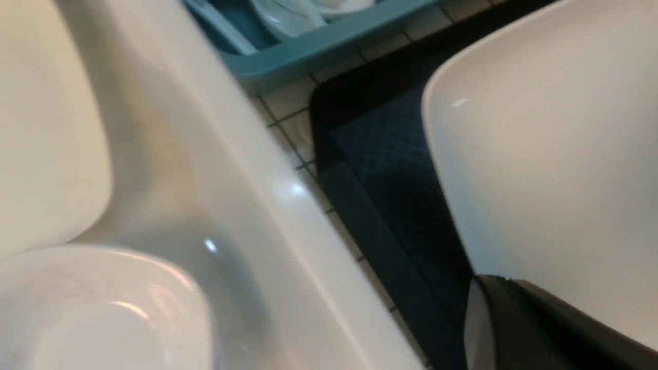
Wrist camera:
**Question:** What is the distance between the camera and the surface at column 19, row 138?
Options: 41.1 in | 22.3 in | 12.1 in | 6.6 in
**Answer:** 12.1 in

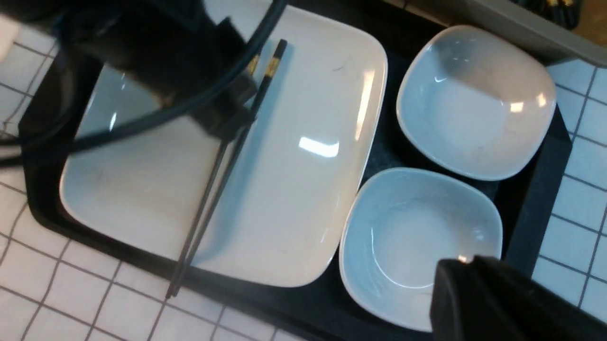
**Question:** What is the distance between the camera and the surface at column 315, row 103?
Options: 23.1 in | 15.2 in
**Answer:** 15.2 in

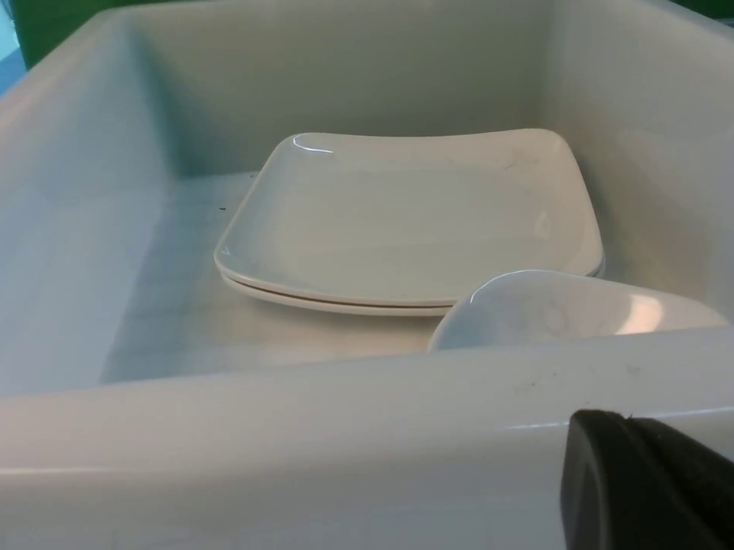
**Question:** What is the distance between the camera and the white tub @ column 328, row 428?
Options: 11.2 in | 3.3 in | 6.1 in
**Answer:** 6.1 in

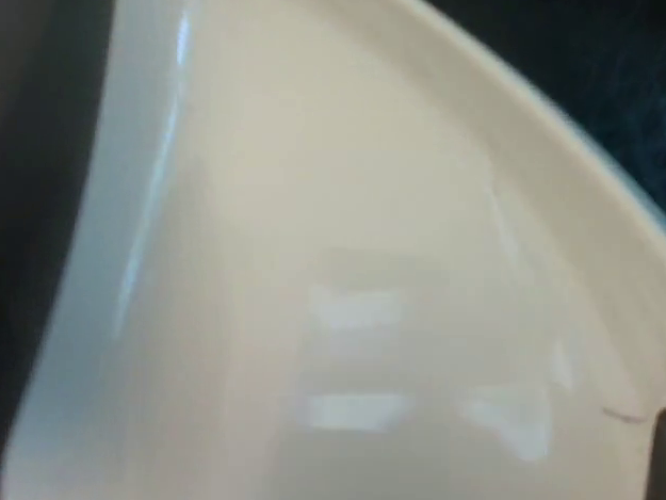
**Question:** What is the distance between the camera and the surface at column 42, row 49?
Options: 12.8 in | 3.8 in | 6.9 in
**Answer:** 12.8 in

